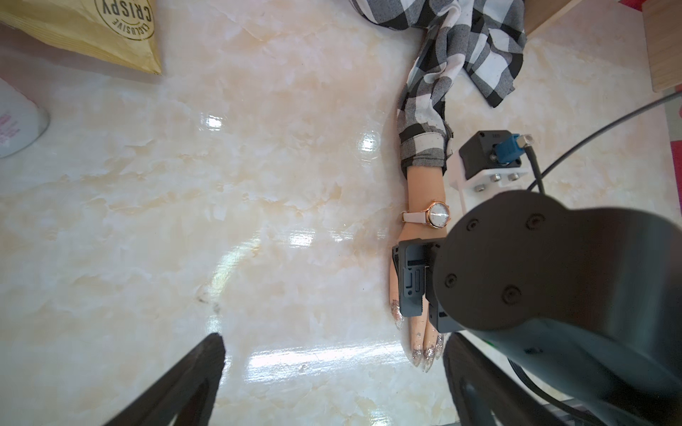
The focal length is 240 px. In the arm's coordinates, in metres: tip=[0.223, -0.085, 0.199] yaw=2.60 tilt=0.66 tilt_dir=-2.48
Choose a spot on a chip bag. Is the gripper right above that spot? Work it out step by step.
Chip bag: at (105, 30)
Where the gripper would land: (295, 280)
Offset right in the image ~ -0.183 m
Offset up in the image ~ 0.224 m
Image right, in the arm's axes = (cos(yaw), sin(yaw)) = (cos(2.60), sin(2.60)) = (-0.857, 0.516)
Image up, in the arm's axes = (-sin(yaw), cos(yaw)) = (-0.516, -0.857)
Move = offset right * image right + offset up * image up = -0.183 * (-0.857, 0.516) + 0.224 * (-0.516, -0.857) = (0.041, -0.286) m
Goal = tip + move = (0.223, -0.085) + (0.041, -0.286) = (0.264, -0.371) m
Length of the move = sqrt(0.041**2 + (-0.286)**2) = 0.289 m
Lined up (within 0.02 m)? 0.289 >= 0.02, so no
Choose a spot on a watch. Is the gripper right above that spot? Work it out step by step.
Watch: at (434, 216)
Where the gripper would land: (295, 280)
Offset right in the image ~ 0.151 m
Offset up in the image ~ 0.067 m
Image right, in the arm's axes = (cos(yaw), sin(yaw)) = (cos(2.60), sin(2.60)) = (-0.857, 0.516)
Image up, in the arm's axes = (-sin(yaw), cos(yaw)) = (-0.516, -0.857)
Move = offset right * image right + offset up * image up = 0.151 * (-0.857, 0.516) + 0.067 * (-0.516, -0.857) = (-0.164, 0.020) m
Goal = tip + move = (0.223, -0.085) + (-0.164, 0.020) = (0.059, -0.065) m
Length of the move = sqrt((-0.164)**2 + 0.020**2) = 0.165 m
Lined up (within 0.02 m)? 0.165 >= 0.02, so no
